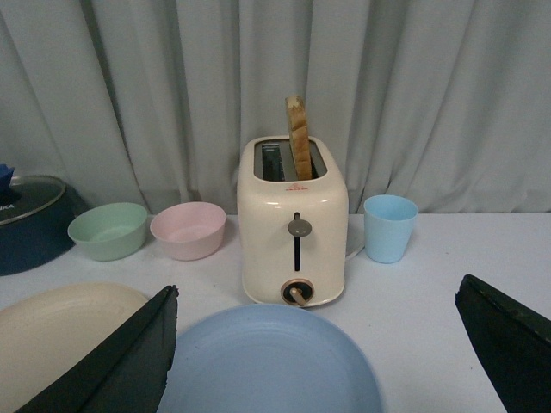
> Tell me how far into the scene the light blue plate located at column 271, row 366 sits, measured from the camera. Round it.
36 centimetres
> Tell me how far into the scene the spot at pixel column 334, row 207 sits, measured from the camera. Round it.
36 centimetres
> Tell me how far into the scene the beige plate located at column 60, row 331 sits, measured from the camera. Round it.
40 centimetres
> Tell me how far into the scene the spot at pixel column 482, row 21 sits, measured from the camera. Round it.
45 centimetres
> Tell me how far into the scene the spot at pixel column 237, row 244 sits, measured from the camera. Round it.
56 centimetres
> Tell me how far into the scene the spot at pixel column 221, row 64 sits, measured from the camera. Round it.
48 centimetres
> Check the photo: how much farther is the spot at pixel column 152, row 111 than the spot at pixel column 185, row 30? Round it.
7 centimetres
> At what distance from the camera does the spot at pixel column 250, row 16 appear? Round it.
44 centimetres
